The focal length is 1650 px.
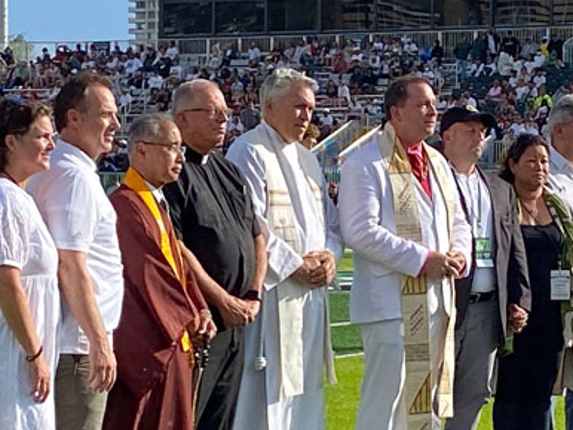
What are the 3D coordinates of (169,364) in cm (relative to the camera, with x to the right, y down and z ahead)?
(-47, 60, 665)

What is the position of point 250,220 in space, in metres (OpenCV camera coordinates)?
(-0.16, 0.02, 7.36)

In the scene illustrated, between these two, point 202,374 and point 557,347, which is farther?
point 557,347

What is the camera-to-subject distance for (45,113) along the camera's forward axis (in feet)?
19.3

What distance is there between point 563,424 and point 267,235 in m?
3.91

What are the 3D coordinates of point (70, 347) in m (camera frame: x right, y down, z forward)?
(-0.79, 0.49, 6.04)

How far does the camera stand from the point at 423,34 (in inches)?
1944

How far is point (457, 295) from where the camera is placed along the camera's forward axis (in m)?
8.22

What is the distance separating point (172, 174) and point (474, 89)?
128 ft

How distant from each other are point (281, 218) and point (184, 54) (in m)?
45.9

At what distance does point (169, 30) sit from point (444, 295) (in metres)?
46.8

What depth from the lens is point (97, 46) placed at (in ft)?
183

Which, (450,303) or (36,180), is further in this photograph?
(450,303)

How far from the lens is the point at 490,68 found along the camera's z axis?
46079 millimetres

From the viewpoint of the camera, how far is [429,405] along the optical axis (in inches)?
311

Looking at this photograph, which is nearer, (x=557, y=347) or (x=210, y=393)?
(x=210, y=393)

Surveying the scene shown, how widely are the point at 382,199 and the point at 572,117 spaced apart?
1.50 meters

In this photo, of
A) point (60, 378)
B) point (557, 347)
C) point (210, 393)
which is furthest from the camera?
point (557, 347)

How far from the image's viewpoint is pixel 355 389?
12.4 meters

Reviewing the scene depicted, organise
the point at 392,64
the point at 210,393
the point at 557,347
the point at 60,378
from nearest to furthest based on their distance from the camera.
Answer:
the point at 60,378, the point at 210,393, the point at 557,347, the point at 392,64

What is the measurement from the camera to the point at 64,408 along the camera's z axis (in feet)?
19.9

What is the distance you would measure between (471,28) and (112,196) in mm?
42877

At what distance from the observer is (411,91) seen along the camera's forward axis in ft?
26.2
